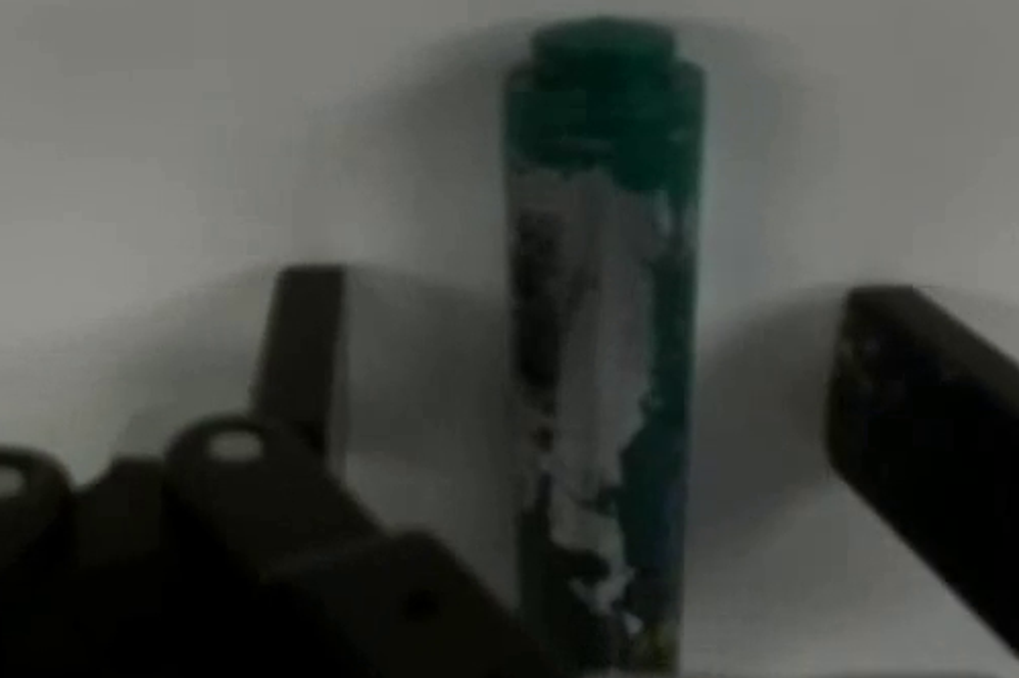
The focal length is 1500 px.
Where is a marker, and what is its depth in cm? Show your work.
Position in the image: (605, 340)
Edges: (513, 346), (693, 346)
Apparent span = 693 - 513 = 180 px
True span ≈ 1.8 cm
Depth = focal length * true span / apparent span = 1500 * 1.8 / 180 = 15.0 cm
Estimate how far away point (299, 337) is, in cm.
14.5
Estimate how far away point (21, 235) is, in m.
0.163
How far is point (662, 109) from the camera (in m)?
0.143
